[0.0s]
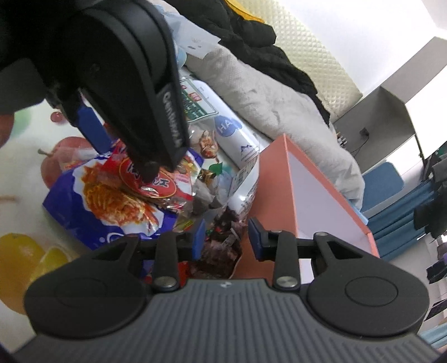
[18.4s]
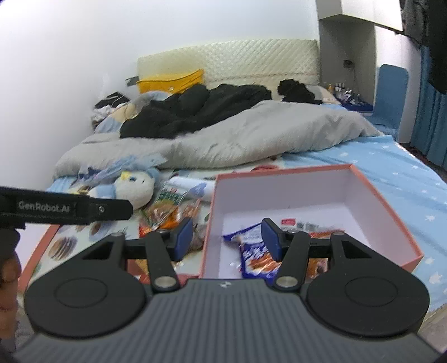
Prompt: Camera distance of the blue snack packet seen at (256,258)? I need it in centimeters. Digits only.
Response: 35.3

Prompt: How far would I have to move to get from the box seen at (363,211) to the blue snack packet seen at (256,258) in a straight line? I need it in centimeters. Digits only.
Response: 26.8

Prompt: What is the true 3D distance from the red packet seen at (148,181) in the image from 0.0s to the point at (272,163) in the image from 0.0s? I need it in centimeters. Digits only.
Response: 16.0

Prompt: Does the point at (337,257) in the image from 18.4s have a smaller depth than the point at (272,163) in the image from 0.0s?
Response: Yes.

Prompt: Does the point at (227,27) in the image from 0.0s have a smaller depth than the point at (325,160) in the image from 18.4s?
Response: Yes.

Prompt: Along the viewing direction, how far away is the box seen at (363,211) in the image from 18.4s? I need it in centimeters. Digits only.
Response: 39.2

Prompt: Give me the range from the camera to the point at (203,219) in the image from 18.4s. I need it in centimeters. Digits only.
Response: 51.4

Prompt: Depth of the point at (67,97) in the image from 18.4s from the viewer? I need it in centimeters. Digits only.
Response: 128.8

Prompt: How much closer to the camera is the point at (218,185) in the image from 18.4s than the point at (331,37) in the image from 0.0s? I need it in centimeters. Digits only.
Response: 93.3

